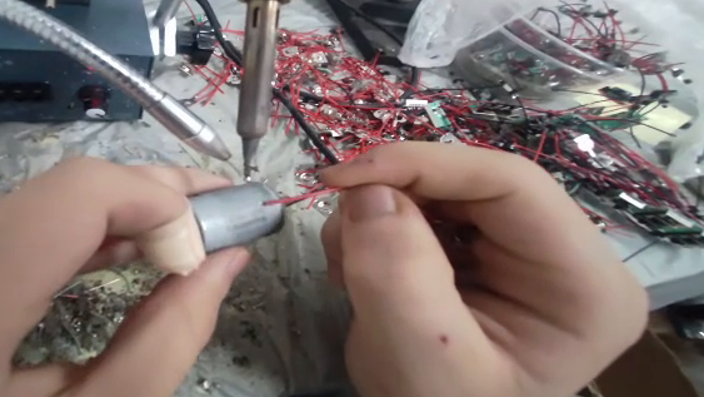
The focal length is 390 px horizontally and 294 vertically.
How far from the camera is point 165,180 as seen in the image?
0.107 m

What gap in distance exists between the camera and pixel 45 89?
0.459ft

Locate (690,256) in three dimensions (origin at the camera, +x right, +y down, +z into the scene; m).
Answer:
(0.215, 0.043, 0.370)

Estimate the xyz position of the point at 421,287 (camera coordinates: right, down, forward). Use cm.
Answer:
(1.3, 2.5, 10.4)

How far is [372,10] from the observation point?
1.138 ft

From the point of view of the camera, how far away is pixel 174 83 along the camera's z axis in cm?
22.2

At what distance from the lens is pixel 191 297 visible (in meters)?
0.101

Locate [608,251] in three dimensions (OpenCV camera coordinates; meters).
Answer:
(0.056, 0.014, 0.121)

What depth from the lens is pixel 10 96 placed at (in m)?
0.137

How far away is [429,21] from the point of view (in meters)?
0.302

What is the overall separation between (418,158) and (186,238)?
0.064 meters

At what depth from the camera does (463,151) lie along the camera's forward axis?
0.113 metres

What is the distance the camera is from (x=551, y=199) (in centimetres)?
11.5
